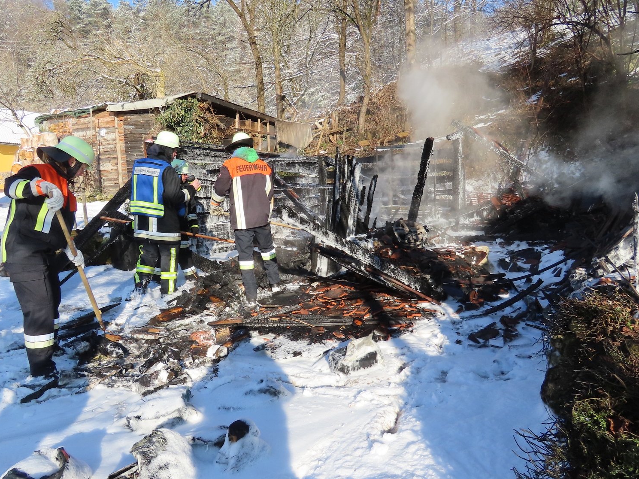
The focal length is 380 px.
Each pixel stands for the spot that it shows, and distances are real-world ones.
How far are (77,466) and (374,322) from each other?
3075mm

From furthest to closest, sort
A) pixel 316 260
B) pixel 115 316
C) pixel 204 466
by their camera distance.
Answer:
pixel 316 260 → pixel 115 316 → pixel 204 466

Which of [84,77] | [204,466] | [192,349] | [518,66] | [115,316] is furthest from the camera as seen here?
[84,77]

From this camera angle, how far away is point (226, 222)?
6613mm

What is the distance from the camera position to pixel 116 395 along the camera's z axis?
3.11 m

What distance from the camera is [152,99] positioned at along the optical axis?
13.6 m

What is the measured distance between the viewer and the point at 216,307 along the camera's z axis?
16.3 ft

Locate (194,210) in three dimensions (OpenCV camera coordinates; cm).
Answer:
(-202, -45, 618)

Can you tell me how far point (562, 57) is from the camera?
11.5m

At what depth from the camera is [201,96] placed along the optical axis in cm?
1191

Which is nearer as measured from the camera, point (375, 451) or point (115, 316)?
point (375, 451)

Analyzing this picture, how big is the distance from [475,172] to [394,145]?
2464 mm

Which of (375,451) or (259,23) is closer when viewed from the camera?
(375,451)

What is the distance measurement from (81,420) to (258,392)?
1.30 metres

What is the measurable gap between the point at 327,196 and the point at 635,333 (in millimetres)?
5884

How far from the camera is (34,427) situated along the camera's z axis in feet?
8.75

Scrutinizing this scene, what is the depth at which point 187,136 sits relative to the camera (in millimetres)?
11943

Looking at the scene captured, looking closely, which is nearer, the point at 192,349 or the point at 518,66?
the point at 192,349

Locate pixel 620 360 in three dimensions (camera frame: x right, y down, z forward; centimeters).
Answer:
(134, 54, 172)

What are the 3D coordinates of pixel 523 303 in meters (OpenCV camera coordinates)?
(2.38, 0.75, 4.53)

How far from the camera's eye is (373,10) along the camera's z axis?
16267 millimetres

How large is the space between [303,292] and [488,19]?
17645 millimetres

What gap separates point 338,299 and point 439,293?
1.31 metres
